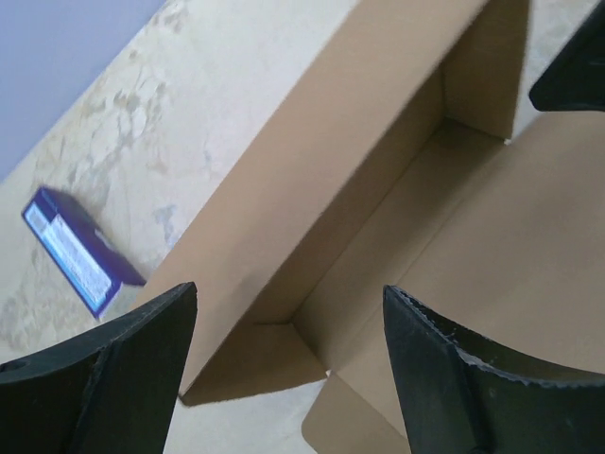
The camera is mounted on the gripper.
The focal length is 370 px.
finger-to-box located at (381, 177) gap: 18.2 centimeters
the purple pack left-right relation to gripper: left
fingertip advance needed to reach the purple pack: 14.3 centimeters
